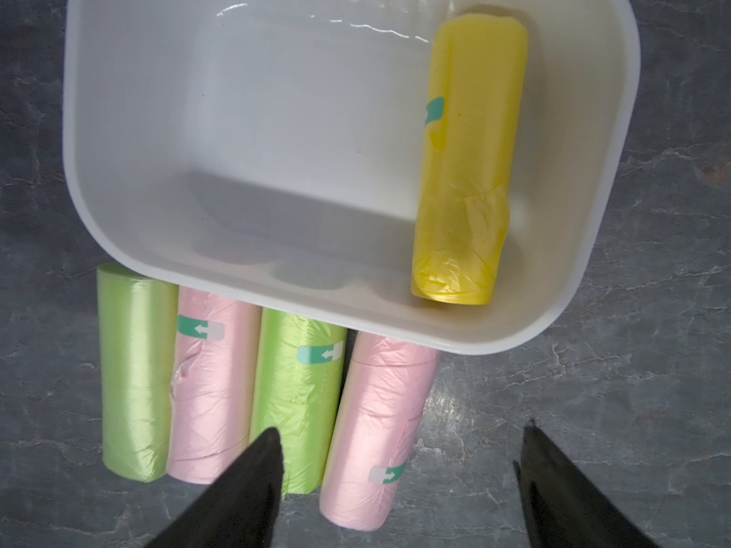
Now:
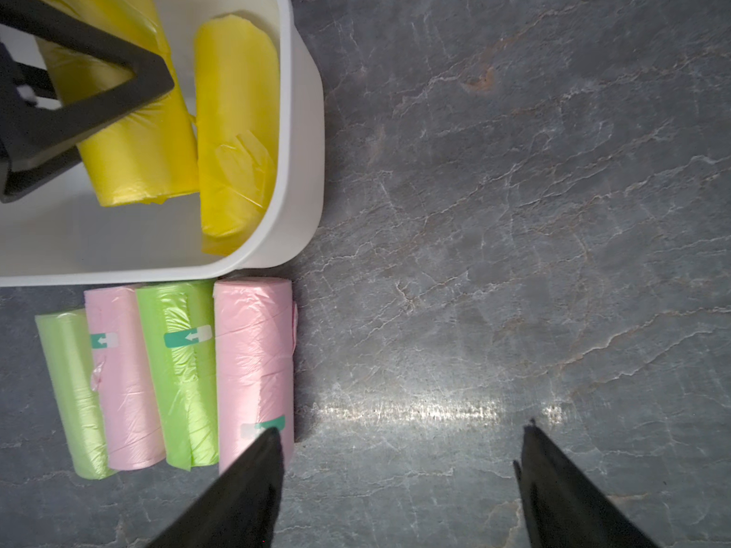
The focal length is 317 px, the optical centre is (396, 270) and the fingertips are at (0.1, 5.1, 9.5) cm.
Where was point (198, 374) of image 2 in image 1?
[320, 396]
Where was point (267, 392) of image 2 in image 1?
[400, 437]
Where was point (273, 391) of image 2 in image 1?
[405, 437]
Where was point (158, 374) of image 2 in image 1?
[269, 387]
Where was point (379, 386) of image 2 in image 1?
[499, 439]
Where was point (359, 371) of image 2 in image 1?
[482, 420]
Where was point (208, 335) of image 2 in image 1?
[340, 353]
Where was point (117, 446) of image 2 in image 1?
[186, 454]
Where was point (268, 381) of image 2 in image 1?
[409, 426]
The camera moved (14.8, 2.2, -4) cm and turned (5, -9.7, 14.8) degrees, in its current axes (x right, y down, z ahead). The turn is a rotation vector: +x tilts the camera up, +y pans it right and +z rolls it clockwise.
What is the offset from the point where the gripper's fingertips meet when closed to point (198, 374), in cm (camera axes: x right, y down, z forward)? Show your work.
Match in image 1: (320, 396)
Lens distortion: small
With the camera's turn undone = (320, 396) rotated by (-5, 9.7, -14.8) degrees = (411, 435)
Shift in x = 411 - 198 = 213 px
Pixels from centre = 411 - 396 = 15 px
Depth = (focal length · move right - pixels from centre · move ahead) / shift = (317 · 14.8 - 15 · (-4)) / 213 = (4691.6 - (-60)) / 213 = 4751.6 / 213 = 22.3 cm
Right of the camera ≈ -14.0 cm
Down from the camera ≈ 6.9 cm
Offset = (right, down, depth) - fingertips = (-14.0, 6.9, 22.3) - (0.1, 5.1, 9.5) = (-14.1, 1.8, 12.8) cm
Is that point where the fingertips would close? no
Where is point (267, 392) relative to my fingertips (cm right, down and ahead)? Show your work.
Match in image 1: (400, 437)
Lens distortion: small
With the camera's turn undone = (400, 437) rotated by (-5, 9.7, -14.8) degrees = (506, 465)
Shift in x = 506 - 267 = 239 px
Pixels from centre = 506 - 396 = 110 px
Depth = (focal length · move right - pixels from centre · move ahead) / shift = (317 · 14.8 - 110 · (-4)) / 239 = (4691.6 - (-440)) / 239 = 5131.6 / 239 = 21.5 cm
Right of the camera ≈ -8.8 cm
Down from the camera ≈ 7.7 cm
Offset = (right, down, depth) - fingertips = (-8.8, 7.7, 21.5) - (0.1, 5.1, 9.5) = (-8.9, 2.6, 12.0) cm
Is that point where the fingertips would close? no
